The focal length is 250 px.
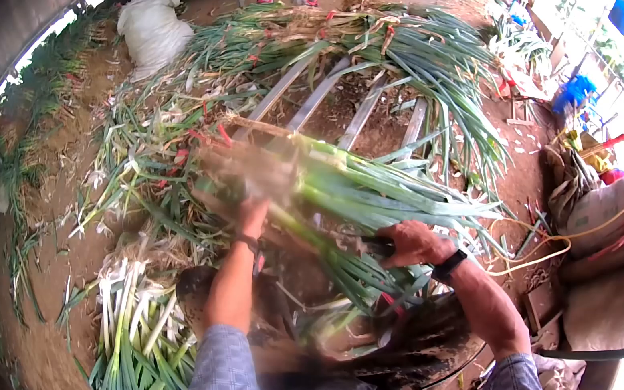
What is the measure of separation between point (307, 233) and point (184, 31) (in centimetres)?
184.5

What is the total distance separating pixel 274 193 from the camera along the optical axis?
2.098ft

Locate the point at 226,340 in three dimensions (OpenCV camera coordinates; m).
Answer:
(-0.114, 0.193, 0.271)

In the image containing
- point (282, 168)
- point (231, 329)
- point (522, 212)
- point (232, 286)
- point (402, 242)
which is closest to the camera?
point (231, 329)

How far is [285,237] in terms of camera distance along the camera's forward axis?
62.3cm

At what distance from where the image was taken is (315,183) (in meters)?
0.605

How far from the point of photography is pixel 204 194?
68.1 centimetres

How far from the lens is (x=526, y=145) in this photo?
39.18 inches

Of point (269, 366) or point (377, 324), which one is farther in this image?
point (377, 324)

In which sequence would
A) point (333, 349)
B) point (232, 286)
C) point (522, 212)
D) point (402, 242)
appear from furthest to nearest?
1. point (522, 212)
2. point (333, 349)
3. point (402, 242)
4. point (232, 286)

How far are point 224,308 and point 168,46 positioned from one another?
6.001 feet

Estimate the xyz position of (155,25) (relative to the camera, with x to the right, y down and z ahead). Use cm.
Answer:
(-102.8, -109.1, 106.5)

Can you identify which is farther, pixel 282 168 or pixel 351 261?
pixel 282 168

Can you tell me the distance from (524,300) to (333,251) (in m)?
0.848

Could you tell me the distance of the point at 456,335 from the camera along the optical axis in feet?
1.112

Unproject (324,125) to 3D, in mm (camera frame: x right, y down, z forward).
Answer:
(57, -322, 1108)

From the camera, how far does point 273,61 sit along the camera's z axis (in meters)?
1.211

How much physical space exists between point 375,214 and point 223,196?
1.423 ft

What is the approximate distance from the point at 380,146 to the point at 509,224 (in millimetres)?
732

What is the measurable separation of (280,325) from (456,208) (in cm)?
60.6

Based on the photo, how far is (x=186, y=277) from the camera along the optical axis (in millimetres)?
400

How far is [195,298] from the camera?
38.5 cm

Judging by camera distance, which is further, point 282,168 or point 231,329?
point 282,168
